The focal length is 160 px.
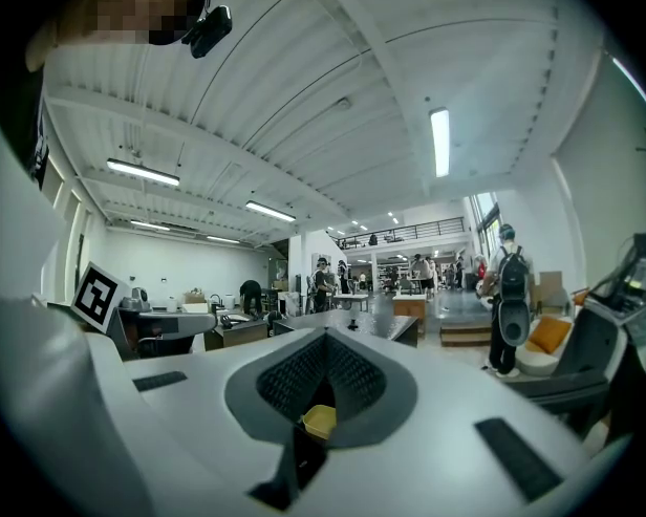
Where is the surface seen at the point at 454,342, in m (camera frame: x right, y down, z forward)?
(1.894, 1.238, 1.749)

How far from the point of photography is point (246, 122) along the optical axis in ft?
4.157

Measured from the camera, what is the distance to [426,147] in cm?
150.5

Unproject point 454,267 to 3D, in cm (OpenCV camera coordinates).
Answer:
(410.1, 32.4, 409.4)

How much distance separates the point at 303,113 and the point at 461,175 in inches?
103.29

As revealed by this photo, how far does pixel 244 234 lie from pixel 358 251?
3.632 metres

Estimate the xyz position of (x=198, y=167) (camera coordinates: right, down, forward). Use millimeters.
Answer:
(-1861, -1340, 1816)

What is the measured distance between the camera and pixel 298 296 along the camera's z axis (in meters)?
4.243

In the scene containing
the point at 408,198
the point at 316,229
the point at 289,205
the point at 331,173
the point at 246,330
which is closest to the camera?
the point at 246,330

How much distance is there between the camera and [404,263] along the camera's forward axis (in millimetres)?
4707

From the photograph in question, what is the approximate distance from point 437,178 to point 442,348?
8.766 ft

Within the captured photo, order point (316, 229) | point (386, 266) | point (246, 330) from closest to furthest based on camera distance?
1. point (246, 330)
2. point (316, 229)
3. point (386, 266)

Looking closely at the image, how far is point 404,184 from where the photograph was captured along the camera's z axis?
2.415m

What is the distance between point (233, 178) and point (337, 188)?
5.846ft

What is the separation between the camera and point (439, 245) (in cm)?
420.5

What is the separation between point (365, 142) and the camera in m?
1.604

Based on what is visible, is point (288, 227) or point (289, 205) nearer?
point (289, 205)

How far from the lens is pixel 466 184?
2.085 m

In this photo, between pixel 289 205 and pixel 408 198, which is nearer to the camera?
pixel 408 198

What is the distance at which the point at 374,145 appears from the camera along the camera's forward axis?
1640mm

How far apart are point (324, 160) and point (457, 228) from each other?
4.561 meters

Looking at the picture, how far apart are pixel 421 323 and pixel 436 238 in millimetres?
3103

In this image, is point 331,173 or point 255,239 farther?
point 255,239
